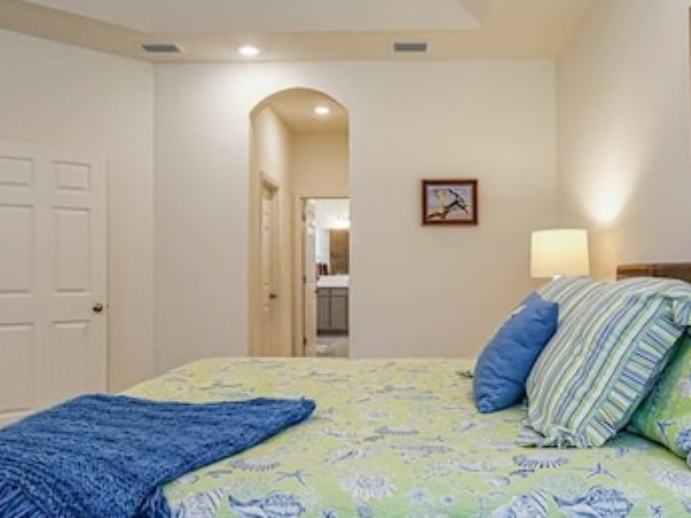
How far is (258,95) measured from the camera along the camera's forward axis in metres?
4.60

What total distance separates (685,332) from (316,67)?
3.70 meters

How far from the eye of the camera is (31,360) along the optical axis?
425 cm

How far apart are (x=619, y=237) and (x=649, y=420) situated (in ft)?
6.51

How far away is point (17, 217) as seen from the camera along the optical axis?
428cm

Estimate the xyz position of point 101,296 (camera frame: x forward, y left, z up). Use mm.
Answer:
(4464, 1728, -285)

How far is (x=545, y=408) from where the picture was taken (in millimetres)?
1461

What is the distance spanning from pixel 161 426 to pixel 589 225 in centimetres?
288

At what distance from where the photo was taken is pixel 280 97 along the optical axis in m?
4.89

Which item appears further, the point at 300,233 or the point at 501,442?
the point at 300,233

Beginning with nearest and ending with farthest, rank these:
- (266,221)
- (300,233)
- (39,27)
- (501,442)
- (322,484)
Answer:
(322,484)
(501,442)
(39,27)
(266,221)
(300,233)

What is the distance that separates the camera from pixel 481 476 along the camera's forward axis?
1.14 meters

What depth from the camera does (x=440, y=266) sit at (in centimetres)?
439

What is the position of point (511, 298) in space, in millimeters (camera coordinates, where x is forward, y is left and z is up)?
(4303, -1245, -299)

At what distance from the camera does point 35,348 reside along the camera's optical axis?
168 inches

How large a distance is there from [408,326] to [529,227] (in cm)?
116

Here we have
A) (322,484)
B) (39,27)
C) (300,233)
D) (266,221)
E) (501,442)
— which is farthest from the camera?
(300,233)

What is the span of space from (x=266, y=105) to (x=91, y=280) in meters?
1.87

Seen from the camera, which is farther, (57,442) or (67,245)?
(67,245)

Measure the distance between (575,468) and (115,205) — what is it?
4169 millimetres

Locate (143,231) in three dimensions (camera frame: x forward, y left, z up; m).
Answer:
(4.67, 1.49, 0.19)

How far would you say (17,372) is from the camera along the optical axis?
421 centimetres

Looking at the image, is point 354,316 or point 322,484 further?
point 354,316
